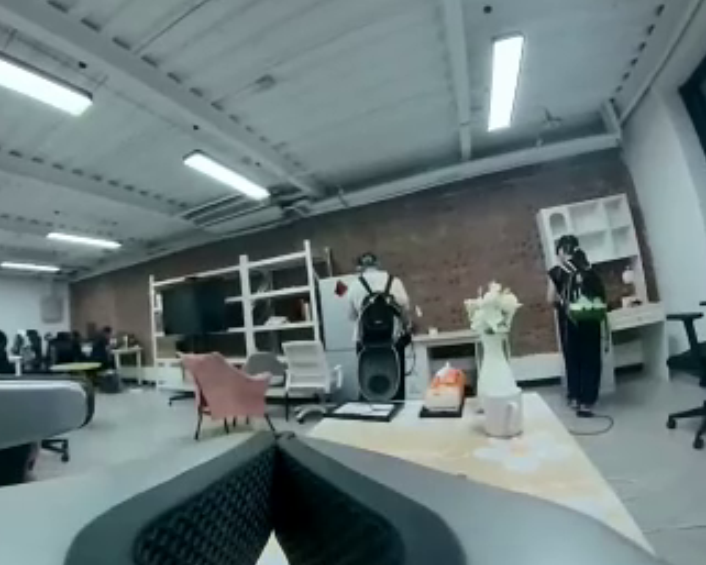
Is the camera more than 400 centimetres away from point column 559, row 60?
no
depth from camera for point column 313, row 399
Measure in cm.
410.2
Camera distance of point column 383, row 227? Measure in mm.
4410
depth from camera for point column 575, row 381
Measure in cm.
281.1
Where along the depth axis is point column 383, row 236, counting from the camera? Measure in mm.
4410
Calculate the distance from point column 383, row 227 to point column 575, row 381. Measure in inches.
109.6
